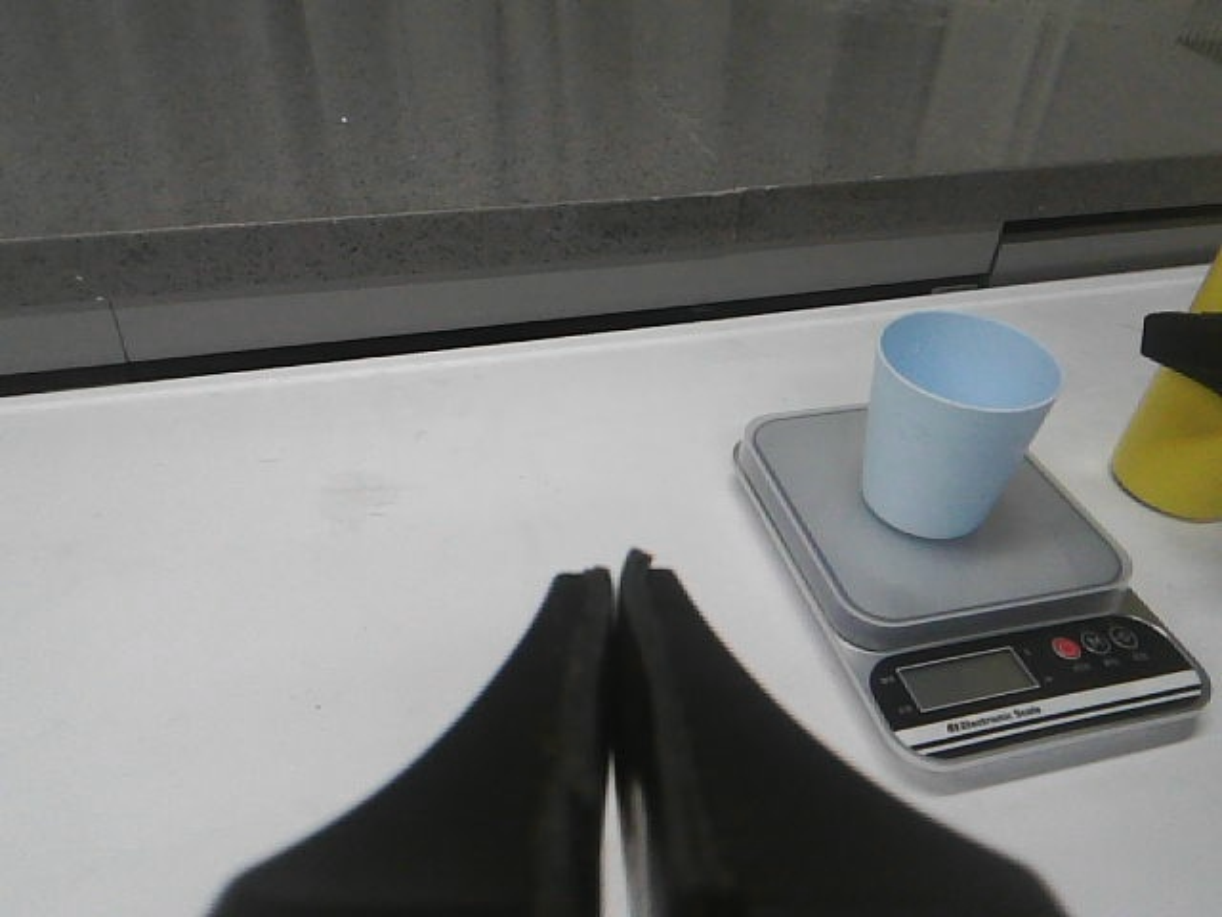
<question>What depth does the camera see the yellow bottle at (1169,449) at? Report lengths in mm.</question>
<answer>487</answer>
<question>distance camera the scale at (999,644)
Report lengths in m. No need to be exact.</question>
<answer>0.40</answer>
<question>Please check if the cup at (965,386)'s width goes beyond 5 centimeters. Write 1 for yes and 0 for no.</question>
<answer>1</answer>
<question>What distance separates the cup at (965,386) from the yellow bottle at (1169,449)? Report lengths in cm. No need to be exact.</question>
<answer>14</answer>
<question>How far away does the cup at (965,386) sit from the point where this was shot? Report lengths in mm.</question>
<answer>427</answer>
